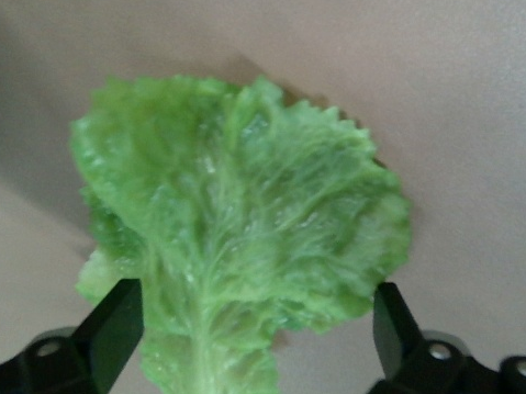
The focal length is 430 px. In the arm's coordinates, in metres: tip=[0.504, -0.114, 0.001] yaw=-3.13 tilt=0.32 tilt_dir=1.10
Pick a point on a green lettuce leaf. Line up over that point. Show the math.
Green lettuce leaf: at (250, 209)
Spot straight below the gripper: (261, 293)
Offset right in the image: about 0.002 m
Offset up in the image: about 0.049 m
Image right, in the arm's axes = (cos(yaw), sin(yaw)) = (cos(-3.13), sin(-3.13)) = (-1.000, -0.012)
Image up, in the arm's axes = (-sin(yaw), cos(yaw)) = (0.012, -1.000)
Move = offset right * image right + offset up * image up = 0.002 * (-1.000, -0.012) + 0.049 * (0.012, -1.000) = (-0.001, -0.049) m
New position = tip + move = (0.504, -0.114) + (-0.001, -0.049) = (0.503, -0.163) m
Distance to move = sqrt((-0.001)^2 + (-0.049)^2) = 0.049 m
Lined up already (within 0.02 m)? 0.049 >= 0.02, so no
